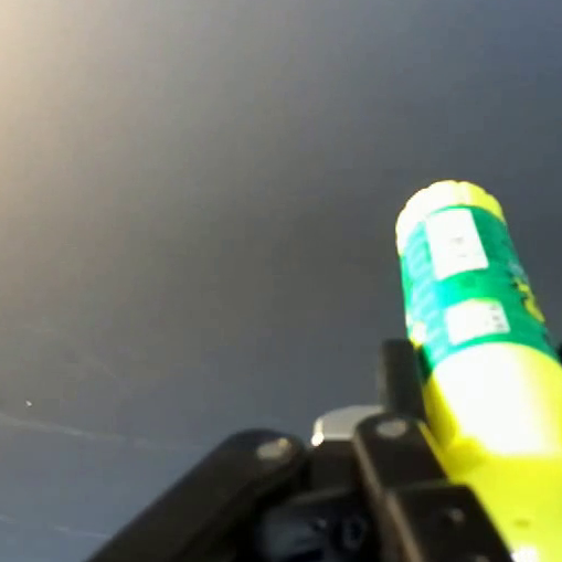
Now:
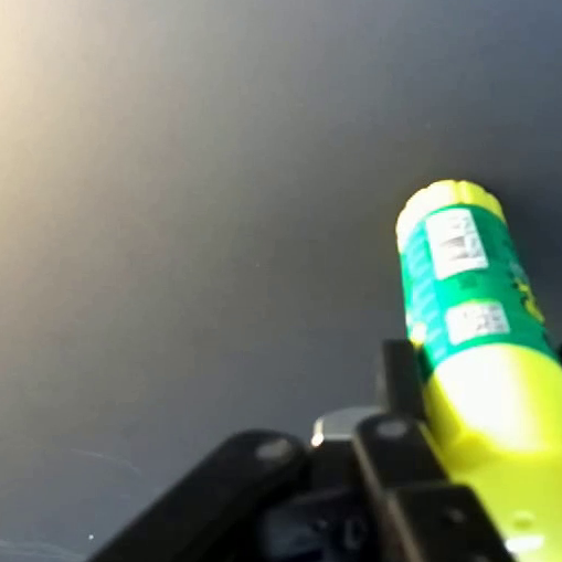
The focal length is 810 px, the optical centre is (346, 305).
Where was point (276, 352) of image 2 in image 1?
[199, 245]
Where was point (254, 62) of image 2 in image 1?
[194, 9]
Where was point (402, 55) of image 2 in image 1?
[307, 13]
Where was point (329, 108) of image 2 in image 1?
[251, 50]
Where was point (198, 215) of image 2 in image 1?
[142, 129]
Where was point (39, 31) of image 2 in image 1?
out of view
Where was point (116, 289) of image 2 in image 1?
[70, 188]
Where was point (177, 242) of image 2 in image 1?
[124, 151]
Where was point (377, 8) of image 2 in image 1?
out of view
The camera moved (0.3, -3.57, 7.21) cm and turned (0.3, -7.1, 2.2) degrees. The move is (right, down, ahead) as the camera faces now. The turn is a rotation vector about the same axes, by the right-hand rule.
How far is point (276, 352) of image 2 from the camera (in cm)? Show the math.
In image 1: (199, 245)
Lens distortion: small
Without the rotation = (199, 245) rotated by (-0.3, 7.1, -2.2) degrees = (299, 254)
Disparity in y = 254 - 352 = -98 px
Pixels from centre = 254 - 305 = -51 px
Depth = (focal length * move down - pixels from centre * move ahead) / disparity = (810 * (-3.57) - (-51) * 7.21) / (-98) = (-2891.7 - (-367.71)) / (-98) = -2523.99 / (-98) = 25.8 cm
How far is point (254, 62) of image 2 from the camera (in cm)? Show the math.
In image 1: (194, 9)
Lens distortion: small
Without the rotation = (194, 9) rotated by (-0.3, 7.1, -2.2) degrees = (285, 23)
Disparity in y = 23 - 62 = -39 px
Pixels from centre = 23 - 305 = -282 px
Depth = (focal length * move down - pixels from centre * move ahead) / disparity = (810 * (-3.57) - (-282) * 7.21) / (-39) = (-2891.7 - (-2033.22)) / (-39) = -858.48 / (-39) = 22.0 cm
